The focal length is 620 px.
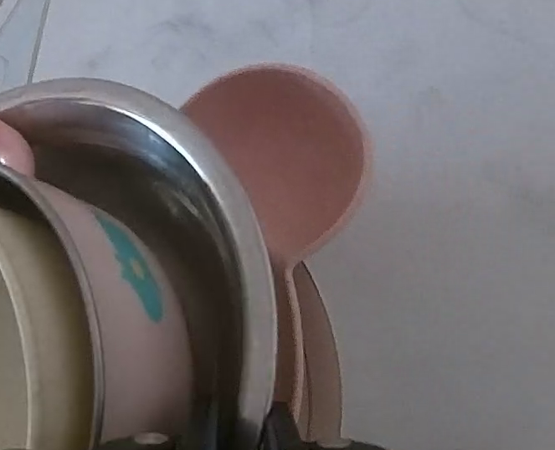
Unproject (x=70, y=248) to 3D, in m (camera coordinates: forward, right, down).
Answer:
(0.127, -0.044, 0.005)

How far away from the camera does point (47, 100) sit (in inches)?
6.75

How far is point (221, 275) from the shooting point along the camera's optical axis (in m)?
0.151

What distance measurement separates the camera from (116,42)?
32.4cm

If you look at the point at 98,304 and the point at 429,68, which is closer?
the point at 98,304

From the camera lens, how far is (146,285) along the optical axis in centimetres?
14.3

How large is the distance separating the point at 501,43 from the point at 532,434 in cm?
17.0

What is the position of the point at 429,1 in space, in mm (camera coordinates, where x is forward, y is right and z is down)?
(282, 74, -109)

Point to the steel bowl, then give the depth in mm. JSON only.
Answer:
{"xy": [169, 166], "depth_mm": 161}

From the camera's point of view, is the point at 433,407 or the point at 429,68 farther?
the point at 429,68

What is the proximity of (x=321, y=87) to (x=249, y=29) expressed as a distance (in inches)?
4.60

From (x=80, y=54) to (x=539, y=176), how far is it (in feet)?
0.807

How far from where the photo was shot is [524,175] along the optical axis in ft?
0.791

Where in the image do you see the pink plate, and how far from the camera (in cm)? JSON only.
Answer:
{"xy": [287, 140], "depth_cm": 20.5}

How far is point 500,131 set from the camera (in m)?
0.250

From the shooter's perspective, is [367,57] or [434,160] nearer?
[434,160]

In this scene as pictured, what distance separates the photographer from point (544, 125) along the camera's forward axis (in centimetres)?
24.6

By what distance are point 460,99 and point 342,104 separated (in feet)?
0.285

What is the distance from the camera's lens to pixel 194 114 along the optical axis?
0.213 m
